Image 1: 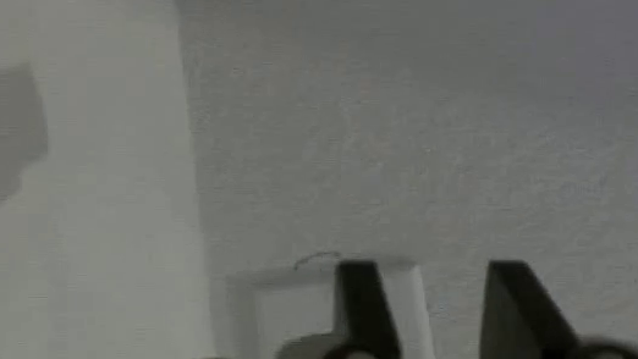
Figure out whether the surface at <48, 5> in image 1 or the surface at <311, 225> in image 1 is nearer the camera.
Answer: surface at <48, 5> in image 1
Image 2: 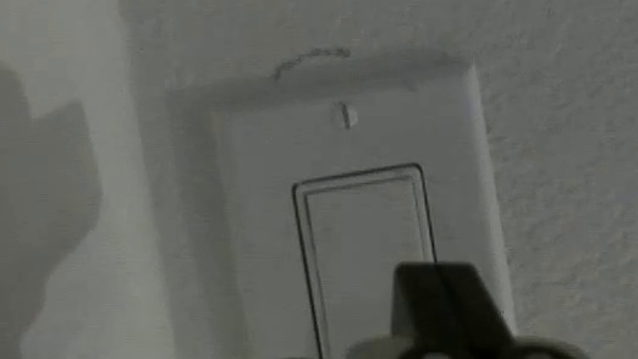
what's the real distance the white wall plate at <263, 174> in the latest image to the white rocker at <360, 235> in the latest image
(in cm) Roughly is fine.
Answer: 3
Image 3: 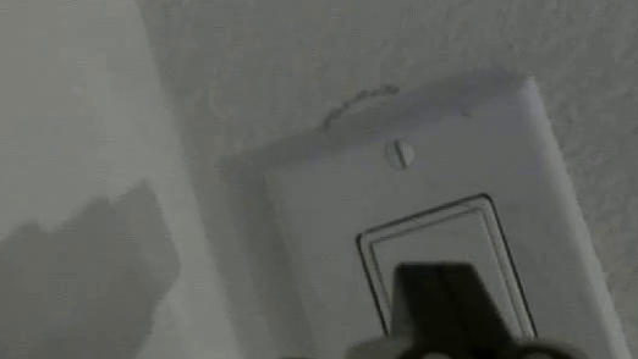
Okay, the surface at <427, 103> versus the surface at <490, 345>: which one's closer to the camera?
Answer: surface at <490, 345>
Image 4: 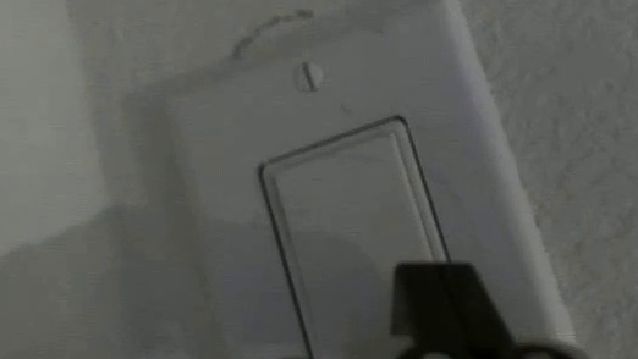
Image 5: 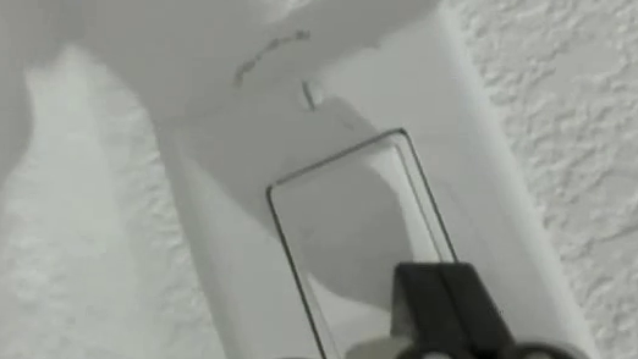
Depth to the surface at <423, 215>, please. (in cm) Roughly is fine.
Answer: 19
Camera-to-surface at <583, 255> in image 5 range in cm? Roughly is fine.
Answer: 18
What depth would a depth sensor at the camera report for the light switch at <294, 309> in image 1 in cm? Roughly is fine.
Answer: 37
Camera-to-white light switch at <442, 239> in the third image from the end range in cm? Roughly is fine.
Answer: 22
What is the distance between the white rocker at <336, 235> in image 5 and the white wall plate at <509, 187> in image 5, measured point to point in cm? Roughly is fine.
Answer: 4
